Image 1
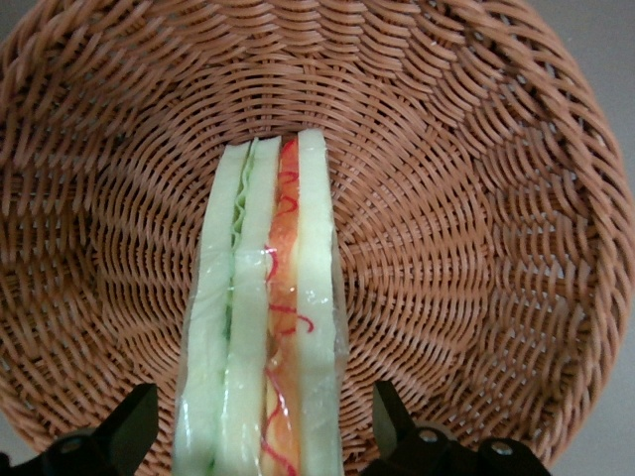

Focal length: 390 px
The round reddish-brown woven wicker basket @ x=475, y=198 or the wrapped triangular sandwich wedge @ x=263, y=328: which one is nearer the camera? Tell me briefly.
Closer: the wrapped triangular sandwich wedge

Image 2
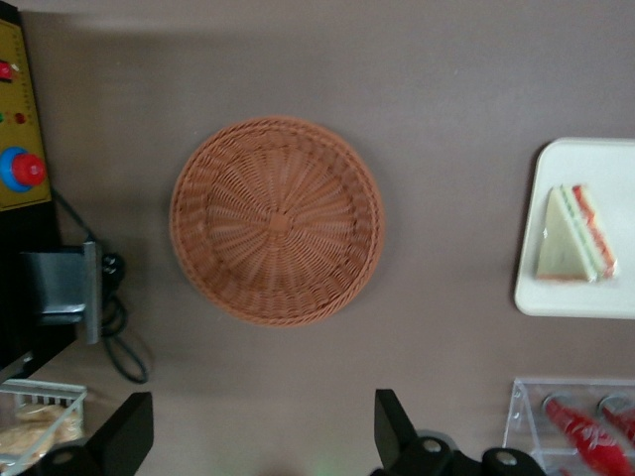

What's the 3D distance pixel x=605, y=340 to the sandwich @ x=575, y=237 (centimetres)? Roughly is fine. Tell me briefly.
I get 23 cm.

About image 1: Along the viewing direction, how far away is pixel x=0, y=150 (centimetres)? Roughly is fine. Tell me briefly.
16 cm or so.

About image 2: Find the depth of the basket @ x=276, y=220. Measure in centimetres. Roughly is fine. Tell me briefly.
It's roughly 57 cm from the lens.

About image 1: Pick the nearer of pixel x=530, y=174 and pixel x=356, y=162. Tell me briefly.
Pixel x=530, y=174, I think.

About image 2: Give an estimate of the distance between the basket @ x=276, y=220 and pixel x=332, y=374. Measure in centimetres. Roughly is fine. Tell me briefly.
My estimate is 28 cm.

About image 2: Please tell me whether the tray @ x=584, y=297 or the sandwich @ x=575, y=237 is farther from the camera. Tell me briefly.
The tray, I'd say.

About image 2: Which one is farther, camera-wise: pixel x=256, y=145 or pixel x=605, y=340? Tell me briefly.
I think pixel x=605, y=340.

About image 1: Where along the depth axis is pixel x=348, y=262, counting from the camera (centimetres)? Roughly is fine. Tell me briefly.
Depth: 20 cm.

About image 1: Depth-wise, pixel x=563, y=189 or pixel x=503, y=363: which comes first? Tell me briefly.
Pixel x=563, y=189 sits closer.

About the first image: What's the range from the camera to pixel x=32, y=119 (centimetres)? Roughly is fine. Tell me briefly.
Its depth is about 16 cm.

